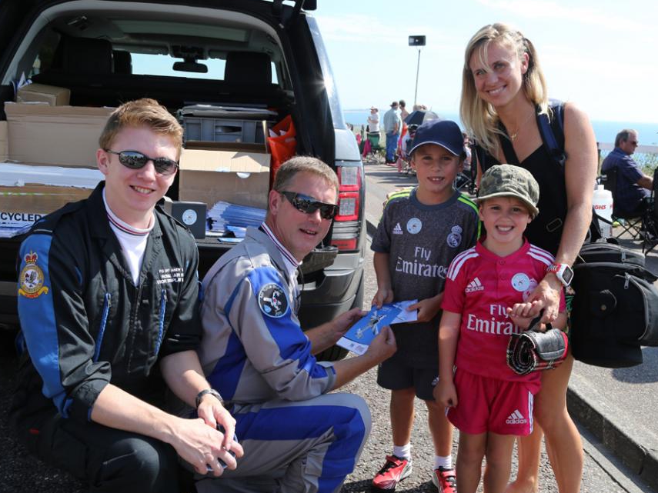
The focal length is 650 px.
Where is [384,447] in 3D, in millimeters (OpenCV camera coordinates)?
(276, 1000, 3217)

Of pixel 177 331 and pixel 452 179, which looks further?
pixel 452 179

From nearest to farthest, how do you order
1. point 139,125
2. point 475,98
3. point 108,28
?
point 139,125 < point 475,98 < point 108,28

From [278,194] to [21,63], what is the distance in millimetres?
2301

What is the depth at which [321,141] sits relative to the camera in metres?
3.40

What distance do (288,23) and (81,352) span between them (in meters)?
2.51

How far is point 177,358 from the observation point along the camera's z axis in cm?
226

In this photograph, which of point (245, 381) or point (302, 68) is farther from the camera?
point (302, 68)

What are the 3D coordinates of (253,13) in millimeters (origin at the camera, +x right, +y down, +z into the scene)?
(-437, -1349, 3837)

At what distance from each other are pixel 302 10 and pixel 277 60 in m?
1.43

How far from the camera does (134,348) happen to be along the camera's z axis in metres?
2.20

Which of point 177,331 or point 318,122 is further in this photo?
point 318,122

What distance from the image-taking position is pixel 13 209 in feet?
10.2

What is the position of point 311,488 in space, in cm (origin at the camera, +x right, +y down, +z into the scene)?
(-6, 84, 225)

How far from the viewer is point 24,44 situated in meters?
3.63

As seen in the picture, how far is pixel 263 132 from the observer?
3957mm

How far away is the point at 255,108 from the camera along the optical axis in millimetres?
4238

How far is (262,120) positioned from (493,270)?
2098 millimetres

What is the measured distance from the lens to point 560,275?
2316mm

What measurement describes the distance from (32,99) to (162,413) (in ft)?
8.35

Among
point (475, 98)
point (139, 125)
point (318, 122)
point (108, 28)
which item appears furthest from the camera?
point (108, 28)

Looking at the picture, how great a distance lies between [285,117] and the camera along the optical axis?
430cm

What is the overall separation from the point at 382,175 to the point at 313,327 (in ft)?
46.2
